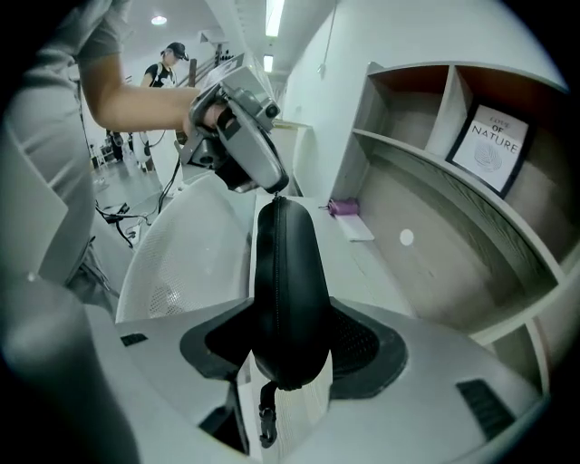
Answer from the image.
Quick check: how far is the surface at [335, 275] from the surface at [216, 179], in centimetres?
about 44.7 centimetres
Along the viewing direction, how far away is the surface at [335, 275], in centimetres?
about 36.1 centimetres
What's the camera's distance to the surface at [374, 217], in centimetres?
about 49.5 centimetres
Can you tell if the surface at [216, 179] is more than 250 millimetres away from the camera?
yes
